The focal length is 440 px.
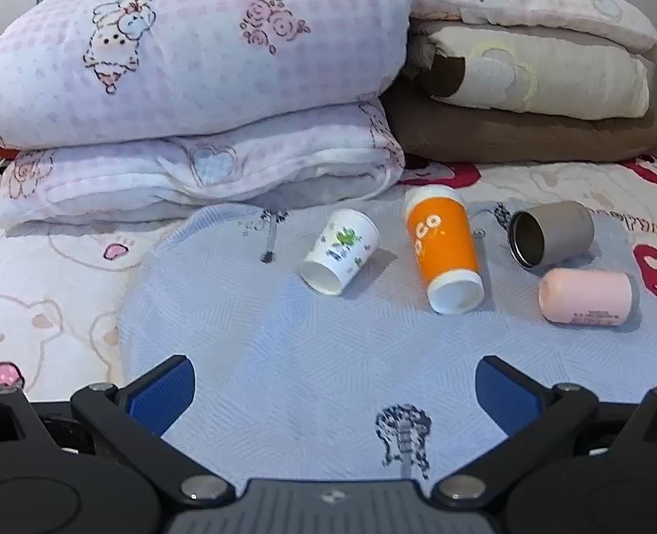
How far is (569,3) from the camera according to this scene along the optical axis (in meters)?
0.59

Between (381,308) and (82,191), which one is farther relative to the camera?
(82,191)

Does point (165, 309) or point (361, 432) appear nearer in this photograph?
point (361, 432)

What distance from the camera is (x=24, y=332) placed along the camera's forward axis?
1.465 feet

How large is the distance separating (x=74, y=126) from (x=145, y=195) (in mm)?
143

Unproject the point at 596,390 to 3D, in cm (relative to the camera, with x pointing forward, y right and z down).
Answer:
(37.2, 27.0, 12.6)

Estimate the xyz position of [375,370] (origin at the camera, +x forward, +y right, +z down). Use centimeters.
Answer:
(40.7, 4.5, 9.8)

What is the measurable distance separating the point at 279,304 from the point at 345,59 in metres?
0.31

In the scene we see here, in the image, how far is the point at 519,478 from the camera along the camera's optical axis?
0.206 feet

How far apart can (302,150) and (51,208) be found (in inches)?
14.76

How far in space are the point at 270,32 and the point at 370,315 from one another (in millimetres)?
353

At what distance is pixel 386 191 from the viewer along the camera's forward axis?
65.9 centimetres

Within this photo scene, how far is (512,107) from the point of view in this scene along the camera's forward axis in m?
0.68

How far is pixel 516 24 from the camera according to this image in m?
0.61

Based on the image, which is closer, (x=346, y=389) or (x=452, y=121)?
(x=346, y=389)

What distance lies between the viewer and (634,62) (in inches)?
24.91

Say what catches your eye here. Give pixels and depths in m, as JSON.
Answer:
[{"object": "blue cloth", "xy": [301, 341], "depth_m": 0.435}, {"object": "pink cup", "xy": [587, 297], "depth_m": 0.406}, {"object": "white cup", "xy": [340, 259], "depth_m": 0.460}, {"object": "grey cup", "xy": [552, 240], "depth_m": 0.468}, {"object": "tall orange cup", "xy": [442, 259], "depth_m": 0.442}]

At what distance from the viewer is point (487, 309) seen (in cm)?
46.2
